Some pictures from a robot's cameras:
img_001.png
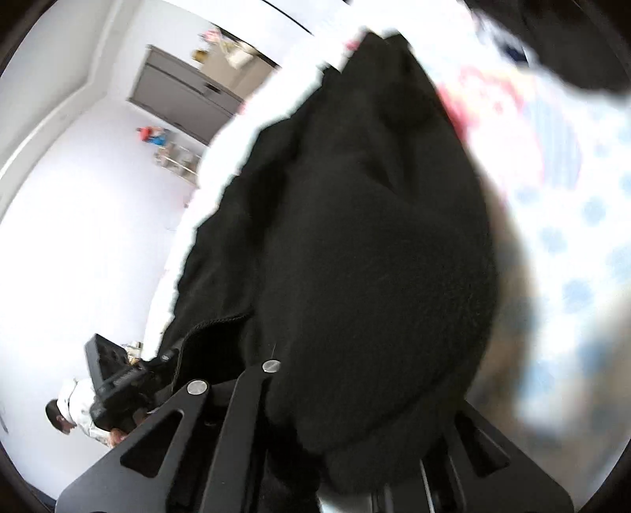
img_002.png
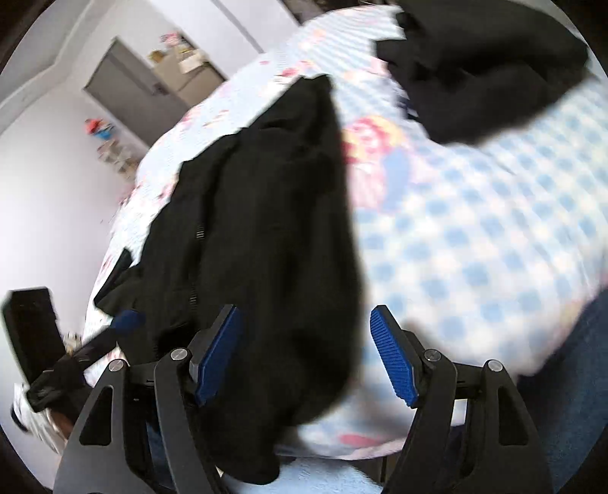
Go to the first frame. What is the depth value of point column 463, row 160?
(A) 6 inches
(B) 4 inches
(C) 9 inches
(A)
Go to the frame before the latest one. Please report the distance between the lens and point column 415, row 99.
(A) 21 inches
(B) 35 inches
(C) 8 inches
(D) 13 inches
(C)
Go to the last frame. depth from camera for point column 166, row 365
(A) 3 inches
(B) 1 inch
(A)
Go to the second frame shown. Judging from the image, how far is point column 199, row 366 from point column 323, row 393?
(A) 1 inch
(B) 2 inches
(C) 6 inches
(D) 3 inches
(C)
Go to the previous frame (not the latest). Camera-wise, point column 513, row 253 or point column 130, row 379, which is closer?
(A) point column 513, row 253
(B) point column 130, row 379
(A)
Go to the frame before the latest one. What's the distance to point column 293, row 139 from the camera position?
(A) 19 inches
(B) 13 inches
(B)
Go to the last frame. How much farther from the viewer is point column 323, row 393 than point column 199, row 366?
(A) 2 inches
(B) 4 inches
(B)
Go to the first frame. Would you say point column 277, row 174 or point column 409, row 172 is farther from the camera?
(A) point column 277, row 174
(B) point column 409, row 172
(A)
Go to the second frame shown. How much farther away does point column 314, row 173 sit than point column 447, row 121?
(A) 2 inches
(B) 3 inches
(B)
